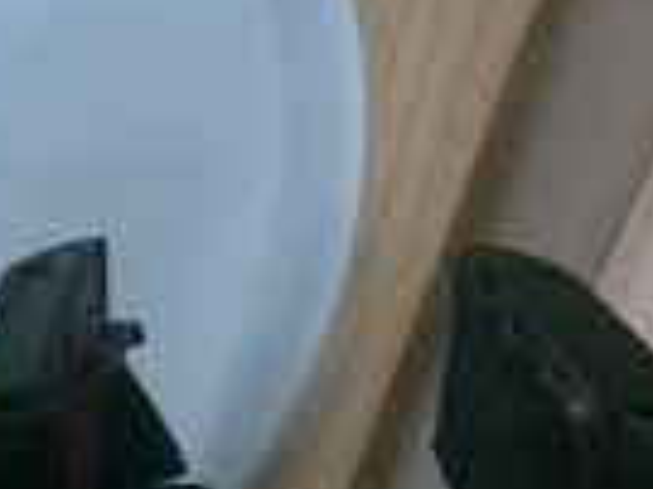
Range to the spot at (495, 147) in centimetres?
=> Maybe 18.1 cm.
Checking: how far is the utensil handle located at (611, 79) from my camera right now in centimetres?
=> I'd estimate 17.0 cm.
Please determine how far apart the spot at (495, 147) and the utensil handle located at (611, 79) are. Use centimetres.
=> Estimated: 2.1 cm.
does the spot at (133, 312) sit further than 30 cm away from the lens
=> No.
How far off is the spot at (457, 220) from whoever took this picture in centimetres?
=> Roughly 17.7 cm.
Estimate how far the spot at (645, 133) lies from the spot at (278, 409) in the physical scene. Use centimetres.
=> Around 7.1 cm.
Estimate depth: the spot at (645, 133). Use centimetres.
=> That's 17.1 cm.
